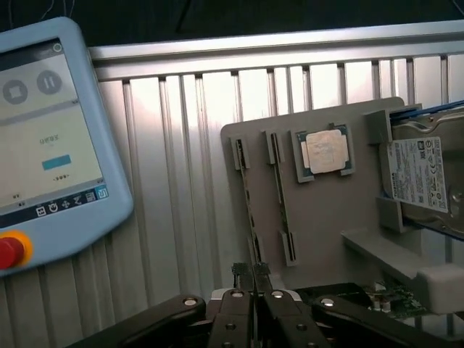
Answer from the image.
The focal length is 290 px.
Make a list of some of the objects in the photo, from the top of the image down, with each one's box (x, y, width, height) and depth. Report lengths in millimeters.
- blue tablet controller: [0, 18, 133, 258], 284 mm
- gray plastic holder: [221, 97, 183, 192], 321 mm
- silver hard drive: [379, 109, 85, 130], 246 mm
- green circuit board: [363, 283, 66, 36], 265 mm

